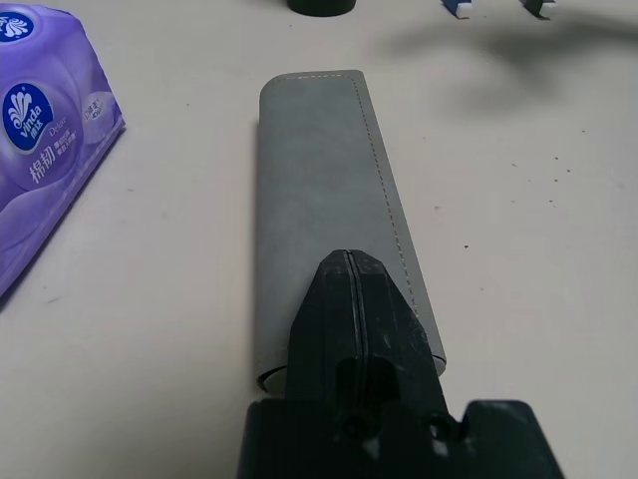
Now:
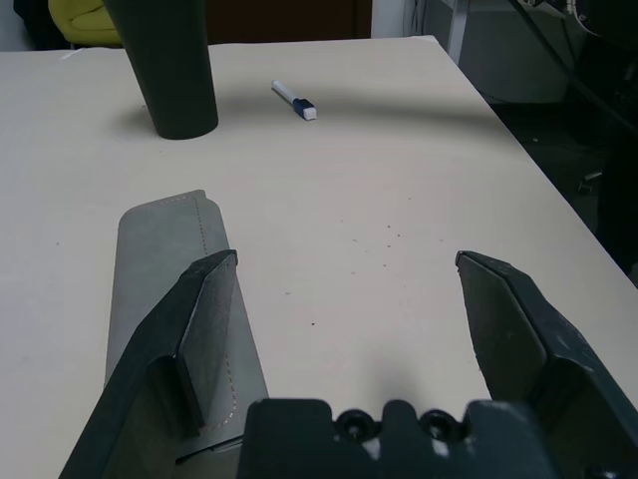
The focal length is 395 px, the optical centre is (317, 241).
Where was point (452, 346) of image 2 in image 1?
[632, 307]
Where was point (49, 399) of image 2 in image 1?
[192, 260]
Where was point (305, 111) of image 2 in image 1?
[460, 6]
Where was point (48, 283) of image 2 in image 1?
[182, 143]
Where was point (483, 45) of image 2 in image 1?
out of view
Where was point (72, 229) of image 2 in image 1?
[202, 91]
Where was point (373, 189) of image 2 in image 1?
[537, 111]
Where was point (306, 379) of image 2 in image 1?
[463, 302]
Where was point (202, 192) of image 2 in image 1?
[360, 73]
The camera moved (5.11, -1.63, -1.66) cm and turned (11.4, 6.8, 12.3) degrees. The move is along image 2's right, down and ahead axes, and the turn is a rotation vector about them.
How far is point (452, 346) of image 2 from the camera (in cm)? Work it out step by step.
Same point in image 1: (632, 307)
Lens distortion: small
With the camera's turn undone = (632, 307) rotated by (-11.4, -6.8, -12.3) degrees = (585, 320)
Shift in x = 585 - 452 = 133 px
Pixels from centre = 585 - 317 = 268 px
Depth = (focal length × move right - pixels from centre × move ahead) / shift = (395 × 5.11 - 268 × (-1.66)) / 133 = (2018.45 - (-444.88)) / 133 = 2463.33 / 133 = 18.5 cm
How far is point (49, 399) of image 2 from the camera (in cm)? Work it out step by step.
Same point in image 1: (192, 260)
Lens distortion: small
With the camera's turn undone = (192, 260) rotated by (-11.4, -6.8, -12.3) degrees = (149, 377)
Shift in x = 149 - 49 = 100 px
Pixels from centre = 149 - 317 = -168 px
Depth = (focal length × move right - pixels from centre × move ahead) / shift = (395 × 5.11 - (-168) × (-1.66)) / 100 = (2018.45 - 278.88) / 100 = 1739.57 / 100 = 17.4 cm
